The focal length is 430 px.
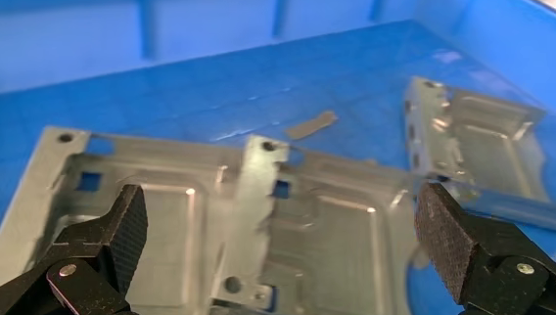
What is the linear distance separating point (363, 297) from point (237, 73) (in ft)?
0.67

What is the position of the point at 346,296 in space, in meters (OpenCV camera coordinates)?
(0.035, 0.072, 0.220)

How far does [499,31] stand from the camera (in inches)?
16.29

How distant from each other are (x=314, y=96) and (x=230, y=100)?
7.0 centimetres

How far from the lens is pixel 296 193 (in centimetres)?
26.1

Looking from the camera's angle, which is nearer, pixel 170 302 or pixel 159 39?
pixel 170 302

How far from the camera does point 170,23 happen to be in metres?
0.32

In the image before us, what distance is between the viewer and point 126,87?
1.013 feet

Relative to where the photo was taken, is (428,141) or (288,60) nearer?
(428,141)

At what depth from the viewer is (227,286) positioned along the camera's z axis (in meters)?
0.19

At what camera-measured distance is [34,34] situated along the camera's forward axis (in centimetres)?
26.7

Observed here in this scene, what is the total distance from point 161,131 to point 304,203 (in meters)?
0.11

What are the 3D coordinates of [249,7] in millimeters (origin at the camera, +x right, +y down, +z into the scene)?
(-24, -122, 349)

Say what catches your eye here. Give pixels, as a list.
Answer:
- plates (225, 252)

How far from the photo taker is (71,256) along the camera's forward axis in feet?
0.36

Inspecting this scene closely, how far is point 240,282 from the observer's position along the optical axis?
7.43 inches

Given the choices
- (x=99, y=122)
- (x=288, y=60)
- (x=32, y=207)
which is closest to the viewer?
(x=32, y=207)

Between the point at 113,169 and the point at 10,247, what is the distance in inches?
3.17
